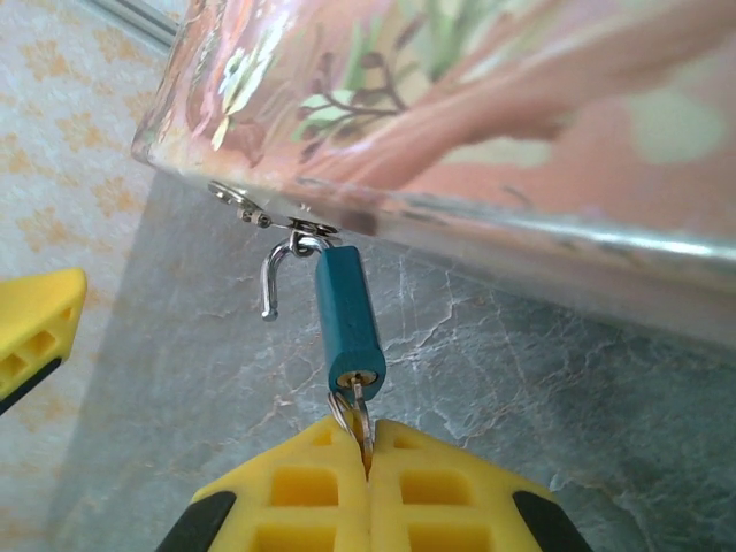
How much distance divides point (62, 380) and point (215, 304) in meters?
0.400

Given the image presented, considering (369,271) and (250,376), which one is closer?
(369,271)

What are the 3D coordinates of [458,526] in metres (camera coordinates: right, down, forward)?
(0.011, 0.034, 0.059)

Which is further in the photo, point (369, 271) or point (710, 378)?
point (369, 271)

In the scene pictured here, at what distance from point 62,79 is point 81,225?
195 millimetres

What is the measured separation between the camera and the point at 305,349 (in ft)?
0.672

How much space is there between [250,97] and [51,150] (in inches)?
24.95

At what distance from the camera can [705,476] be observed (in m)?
0.087

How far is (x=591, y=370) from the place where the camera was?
10.8 cm

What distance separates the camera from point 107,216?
613mm

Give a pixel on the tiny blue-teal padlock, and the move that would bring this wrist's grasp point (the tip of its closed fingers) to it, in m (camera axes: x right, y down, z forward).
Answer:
[349, 316], offset (-0.005, -0.027, -0.010)

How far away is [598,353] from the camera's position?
0.108m

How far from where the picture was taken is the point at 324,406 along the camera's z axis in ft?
0.595

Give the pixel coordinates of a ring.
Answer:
[359, 416]

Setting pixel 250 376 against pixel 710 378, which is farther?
pixel 250 376

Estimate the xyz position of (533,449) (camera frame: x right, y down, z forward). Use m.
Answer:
(0.041, 0.045, 0.113)

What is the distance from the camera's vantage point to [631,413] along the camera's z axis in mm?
99

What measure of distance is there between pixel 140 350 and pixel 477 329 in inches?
14.44

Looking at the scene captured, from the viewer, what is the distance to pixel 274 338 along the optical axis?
0.752 ft

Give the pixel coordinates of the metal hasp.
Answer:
[293, 236]
